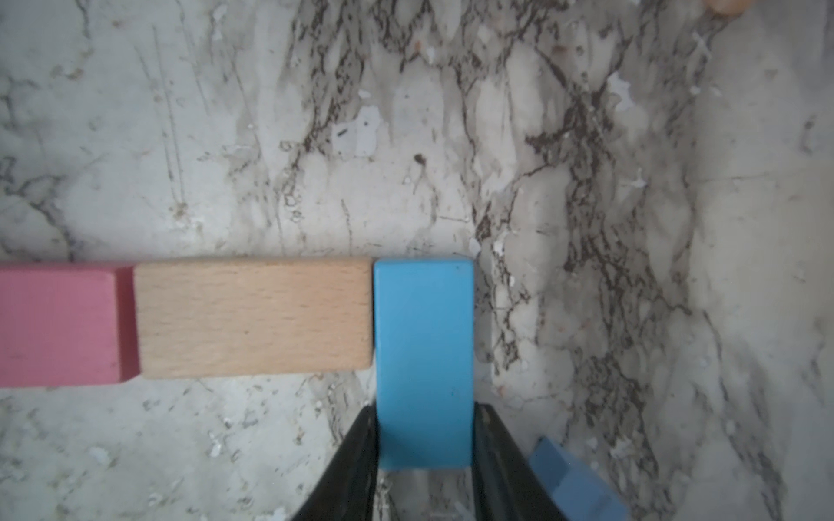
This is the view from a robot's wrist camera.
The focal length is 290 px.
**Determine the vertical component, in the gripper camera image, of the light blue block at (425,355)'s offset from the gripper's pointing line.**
0.027 m up

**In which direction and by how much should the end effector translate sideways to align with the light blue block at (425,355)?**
0.001 m to the right

